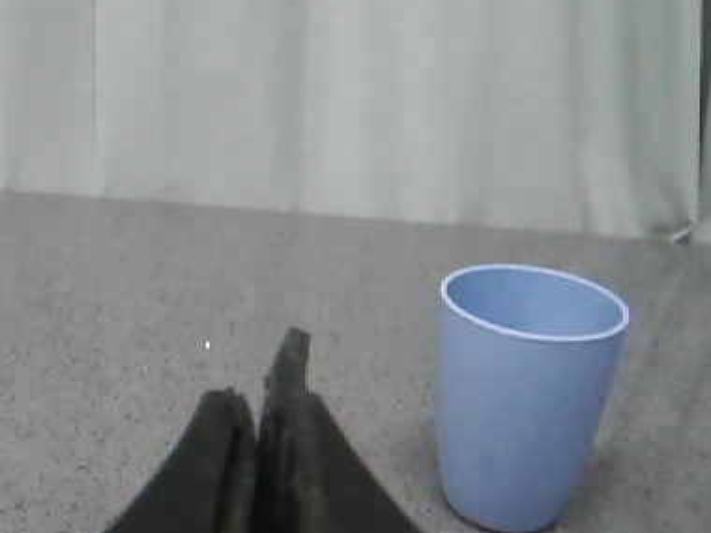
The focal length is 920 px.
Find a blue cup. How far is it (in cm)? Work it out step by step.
Location: (524, 442)
Edges: (436, 393), (604, 405)
Size in pixels = √((604 − 436)² + (405 − 393)²) = 168 px
Physical size ≈ 6.9 cm
Distance from the camera = focal length × physical size / size in pixels = 920 × 6.9 / 168 = 37.8 cm
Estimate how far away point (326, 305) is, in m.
0.639
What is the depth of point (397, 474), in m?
0.453
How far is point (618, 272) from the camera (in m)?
0.727
